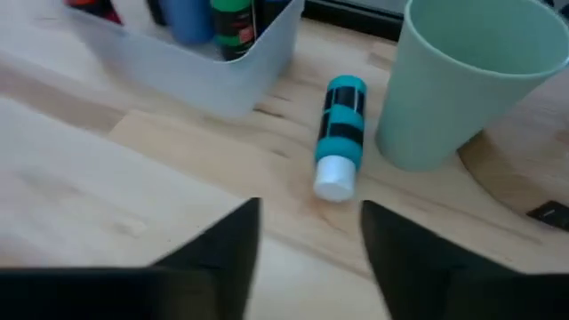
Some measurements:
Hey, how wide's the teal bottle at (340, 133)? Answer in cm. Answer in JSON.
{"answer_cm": 3.2}
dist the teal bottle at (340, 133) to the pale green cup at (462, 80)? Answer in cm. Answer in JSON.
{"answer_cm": 7.9}
